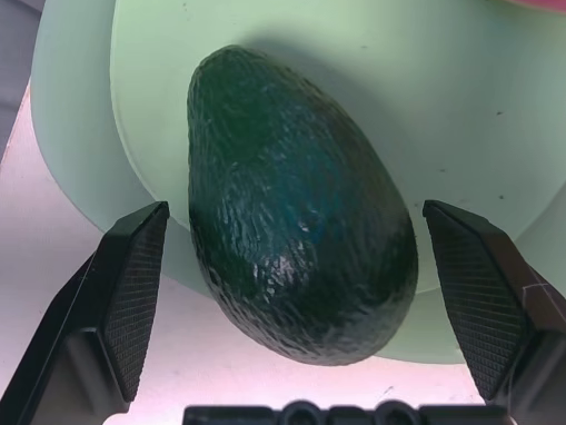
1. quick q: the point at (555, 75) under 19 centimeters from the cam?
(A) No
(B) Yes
(B)
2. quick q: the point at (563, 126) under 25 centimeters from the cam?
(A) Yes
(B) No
(A)
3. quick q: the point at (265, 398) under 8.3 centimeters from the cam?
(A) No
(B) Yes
(A)
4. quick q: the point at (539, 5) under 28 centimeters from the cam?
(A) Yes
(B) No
(A)
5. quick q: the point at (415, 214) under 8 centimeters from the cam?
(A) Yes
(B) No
(B)
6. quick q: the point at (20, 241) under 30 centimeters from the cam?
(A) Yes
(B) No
(A)
